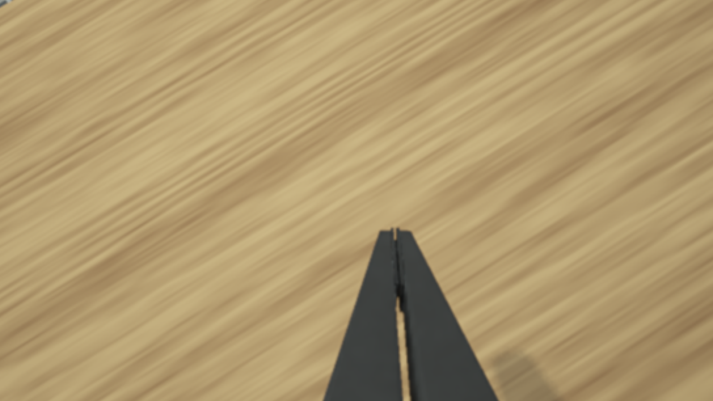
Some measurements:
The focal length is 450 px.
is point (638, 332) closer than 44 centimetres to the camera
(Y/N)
Y

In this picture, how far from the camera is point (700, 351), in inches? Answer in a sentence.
From the viewpoint of this photo, point (700, 351) is 7.5 inches away.

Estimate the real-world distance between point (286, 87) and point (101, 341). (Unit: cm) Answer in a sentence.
The segment joining point (286, 87) and point (101, 341) has a length of 16.5 centimetres.

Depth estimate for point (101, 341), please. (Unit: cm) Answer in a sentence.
The depth of point (101, 341) is 22.9 centimetres.

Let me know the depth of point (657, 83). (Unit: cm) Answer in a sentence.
Looking through the camera, point (657, 83) is about 22.5 centimetres away.

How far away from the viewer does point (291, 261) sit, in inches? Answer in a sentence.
Relative to the camera, point (291, 261) sits at a depth of 8.9 inches.

